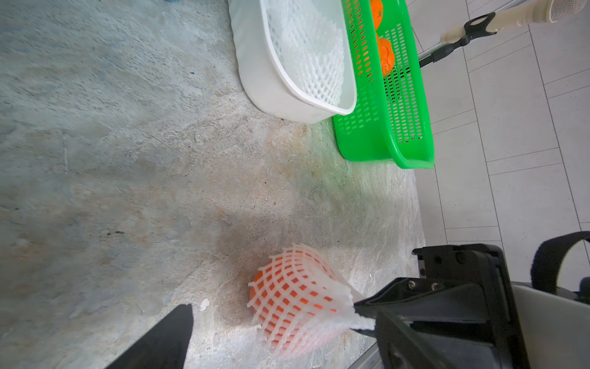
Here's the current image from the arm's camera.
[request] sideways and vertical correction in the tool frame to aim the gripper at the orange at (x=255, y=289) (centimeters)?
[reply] Left 2.6 cm, down 6.0 cm
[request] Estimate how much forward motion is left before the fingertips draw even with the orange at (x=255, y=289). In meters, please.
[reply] Roughly 0.060 m
